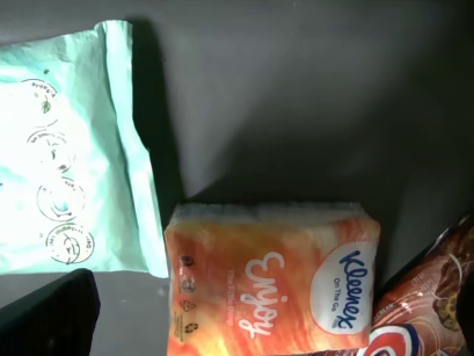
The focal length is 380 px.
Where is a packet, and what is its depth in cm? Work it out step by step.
Location: (270, 262)
Edges: (172, 283), (373, 280)
Apparent span = √((373 − 172)² + (283 − 280)²) = 201 px
Real span ≈ 6.8 cm
Distance = focal length × real span / apparent span = 380 × 6.8 / 201 = 12.9 cm
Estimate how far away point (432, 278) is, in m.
0.153
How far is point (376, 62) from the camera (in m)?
0.139
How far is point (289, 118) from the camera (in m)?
0.141
